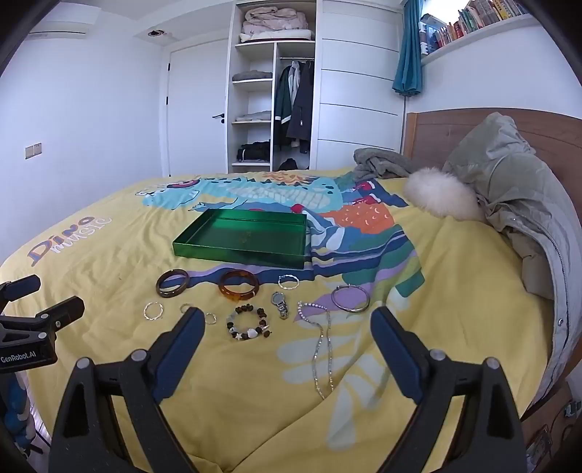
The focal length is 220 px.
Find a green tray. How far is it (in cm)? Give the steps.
Position in the image: (247, 237)
Endpoints: (184, 231), (305, 241)
Apparent size = sqrt((305 - 184)**2 + (241 - 231)**2) = 121 px
True size ~ 31.3 cm
Distance = focal length * true size / apparent size = 220 * 31.3 / 121 = 56.9 cm
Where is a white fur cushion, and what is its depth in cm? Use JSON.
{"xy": [431, 189], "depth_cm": 49.0}
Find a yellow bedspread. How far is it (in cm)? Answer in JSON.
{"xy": [245, 408], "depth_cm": 20.5}
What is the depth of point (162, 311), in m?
0.33
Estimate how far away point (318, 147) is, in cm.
163.1
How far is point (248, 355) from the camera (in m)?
0.27
